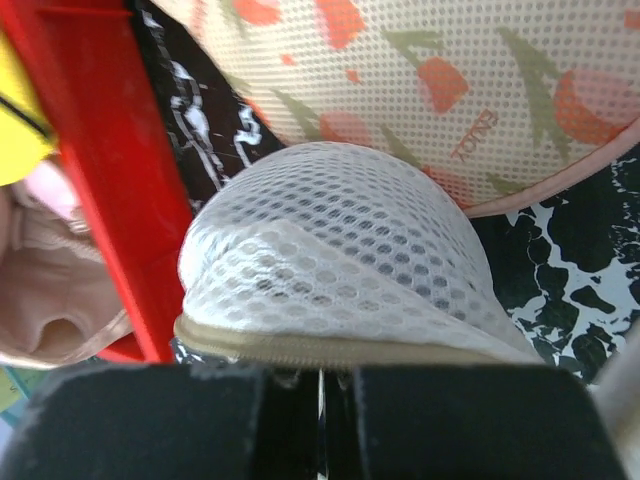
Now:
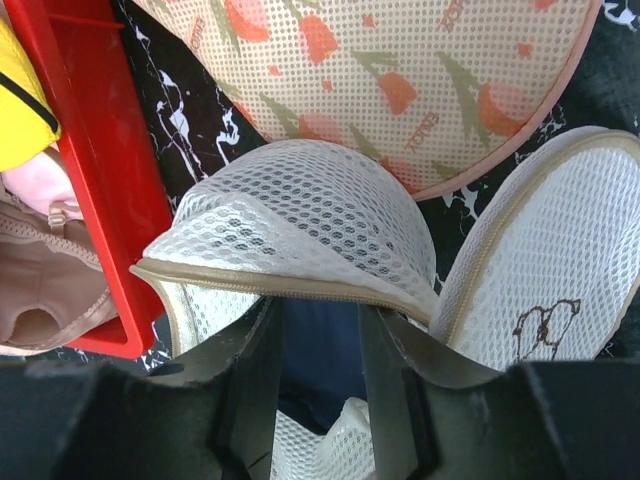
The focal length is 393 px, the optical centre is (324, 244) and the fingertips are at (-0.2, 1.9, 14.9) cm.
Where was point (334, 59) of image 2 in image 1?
[360, 43]
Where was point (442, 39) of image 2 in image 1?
[506, 10]
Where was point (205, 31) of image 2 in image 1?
[208, 15]
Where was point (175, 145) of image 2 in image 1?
[193, 145]
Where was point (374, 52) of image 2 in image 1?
[412, 31]
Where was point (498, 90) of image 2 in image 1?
[587, 80]
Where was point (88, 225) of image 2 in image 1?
[96, 239]
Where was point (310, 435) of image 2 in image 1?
out of view
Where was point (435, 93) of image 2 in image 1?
[494, 85]
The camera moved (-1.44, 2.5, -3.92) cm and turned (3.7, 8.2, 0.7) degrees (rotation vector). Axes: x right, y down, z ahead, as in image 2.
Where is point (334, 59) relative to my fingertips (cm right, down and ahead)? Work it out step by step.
In image 1: (360, 43)
Lens distortion: small
With the camera's turn undone = (360, 43) rotated by (-3.7, -8.2, -0.7) degrees = (301, 74)
Shift in x = 301 - 334 = -33 px
Pixels from centre = 301 - 324 = -23 px
Depth = (focal length * move right - pixels from centre * move ahead) / shift = (393 * (-1.44) - (-23) * (-3.92)) / (-33) = (-565.92 - 90.16) / (-33) = -656.08 / (-33) = 19.9 cm
Right of the camera = (x - centre x) * depth / focal length = (334 - 324) * 19.9 / 393 = 0.5 cm
Down from the camera = (y - centre y) * depth / focal length = (59 - 244) * 19.9 / 393 = -9.4 cm
From the fingertips = (right, down, depth) - fingertips = (0.5, -9.4, 19.9) - (-0.2, 1.9, 14.9) = (0.7, -11.3, 5.0) cm
Is that point where the fingertips would close? no
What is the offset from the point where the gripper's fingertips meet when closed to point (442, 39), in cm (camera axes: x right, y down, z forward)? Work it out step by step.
In image 1: (506, 10)
Lens distortion: small
With the camera's turn undone = (506, 10) rotated by (-3.7, -8.2, -0.7) degrees = (434, 52)
Shift in y = 52 - 39 = 13 px
Pixels from centre = 52 - 244 = -192 px
Depth = (focal length * move down - pixels from centre * move ahead) / shift = (393 * 2.5 - (-192) * (-3.92)) / 13 = (982.5 - 752.64) / 13 = 229.86 / 13 = 17.7 cm
Right of the camera ~ 5.4 cm
Down from the camera ~ -9.4 cm
From the fingertips = (right, down, depth) - fingertips = (5.4, -9.4, 17.7) - (-0.2, 1.9, 14.9) = (5.6, -11.3, 2.8) cm
Is that point where the fingertips would close? no
